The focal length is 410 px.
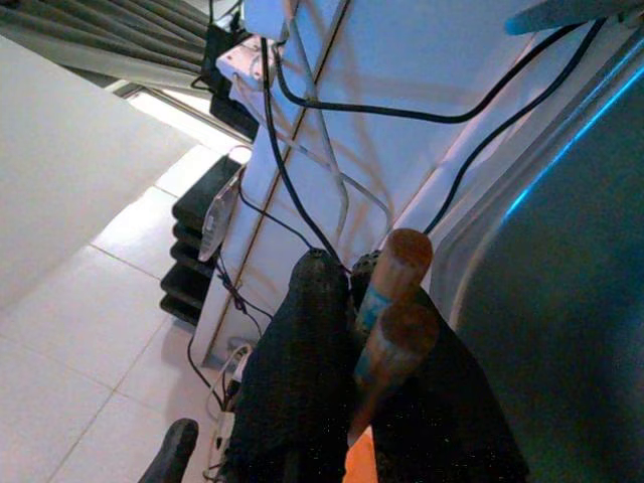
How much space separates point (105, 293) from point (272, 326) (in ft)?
3.37

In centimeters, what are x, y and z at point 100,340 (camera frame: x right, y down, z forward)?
(-49.8, 23.0, 89.4)

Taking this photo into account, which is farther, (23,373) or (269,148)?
(23,373)

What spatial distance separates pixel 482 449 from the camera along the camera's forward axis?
0.06 meters

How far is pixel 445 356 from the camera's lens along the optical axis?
0.07 m

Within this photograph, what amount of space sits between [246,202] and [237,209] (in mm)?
28

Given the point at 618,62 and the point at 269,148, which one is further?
the point at 269,148

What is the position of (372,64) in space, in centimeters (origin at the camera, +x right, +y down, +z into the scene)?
(4.6, -16.3, 38.3)

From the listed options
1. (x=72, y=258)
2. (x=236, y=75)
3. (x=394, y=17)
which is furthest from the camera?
(x=72, y=258)

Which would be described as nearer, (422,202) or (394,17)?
(394,17)

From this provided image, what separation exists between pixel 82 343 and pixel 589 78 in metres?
0.99

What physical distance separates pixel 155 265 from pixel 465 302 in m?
0.89

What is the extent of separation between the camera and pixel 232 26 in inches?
18.62

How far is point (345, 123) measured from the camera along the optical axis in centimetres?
43.1

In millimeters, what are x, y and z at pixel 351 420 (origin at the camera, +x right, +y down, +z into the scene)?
(5, 33, 72)

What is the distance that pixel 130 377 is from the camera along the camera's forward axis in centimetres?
87.4

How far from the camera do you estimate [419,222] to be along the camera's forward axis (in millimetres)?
493

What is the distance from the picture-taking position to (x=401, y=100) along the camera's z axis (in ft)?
1.31

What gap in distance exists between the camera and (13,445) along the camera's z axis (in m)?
0.74

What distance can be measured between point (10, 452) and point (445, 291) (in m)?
0.84

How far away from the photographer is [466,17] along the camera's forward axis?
336mm

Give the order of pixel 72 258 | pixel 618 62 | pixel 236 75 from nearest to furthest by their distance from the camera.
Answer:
pixel 618 62
pixel 236 75
pixel 72 258

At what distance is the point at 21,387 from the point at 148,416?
0.815 feet
